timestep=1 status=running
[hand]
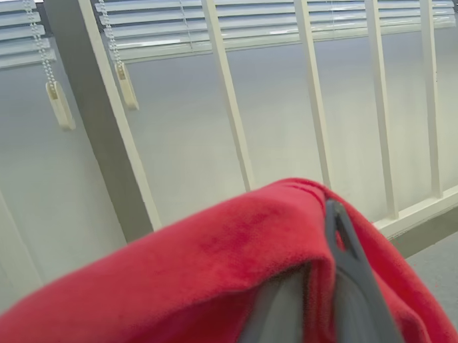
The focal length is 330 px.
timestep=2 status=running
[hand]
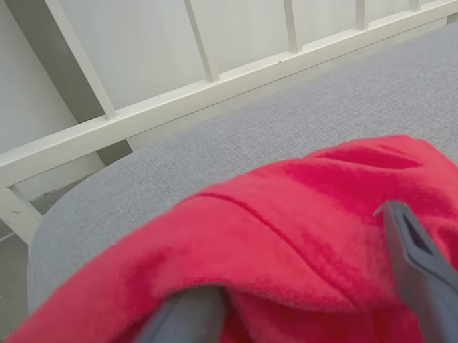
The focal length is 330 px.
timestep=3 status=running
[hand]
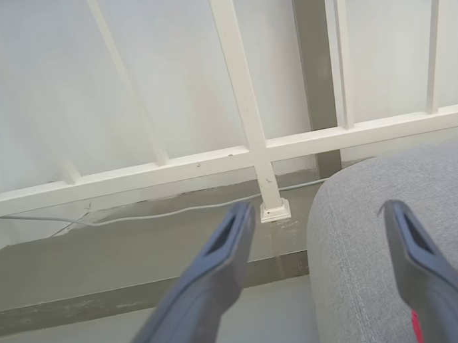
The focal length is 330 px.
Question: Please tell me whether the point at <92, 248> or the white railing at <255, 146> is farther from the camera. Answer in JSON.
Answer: {"estimate": "point at <92, 248>"}

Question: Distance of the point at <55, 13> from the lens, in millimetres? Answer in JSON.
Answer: {"estimate_mm": 841}

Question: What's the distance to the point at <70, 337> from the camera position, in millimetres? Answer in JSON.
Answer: {"estimate_mm": 740}

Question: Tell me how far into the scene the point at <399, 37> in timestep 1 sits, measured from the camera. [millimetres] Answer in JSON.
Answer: {"estimate_mm": 837}

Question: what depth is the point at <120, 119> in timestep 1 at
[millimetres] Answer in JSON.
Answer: {"estimate_mm": 747}

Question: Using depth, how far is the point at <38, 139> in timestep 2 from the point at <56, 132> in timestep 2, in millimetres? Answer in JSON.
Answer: {"estimate_mm": 28}

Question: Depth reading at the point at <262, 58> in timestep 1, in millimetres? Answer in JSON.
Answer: {"estimate_mm": 827}

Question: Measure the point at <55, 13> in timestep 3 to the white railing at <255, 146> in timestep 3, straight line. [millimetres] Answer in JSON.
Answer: {"estimate_mm": 556}

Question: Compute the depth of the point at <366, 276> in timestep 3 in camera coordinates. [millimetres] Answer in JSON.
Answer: {"estimate_mm": 256}

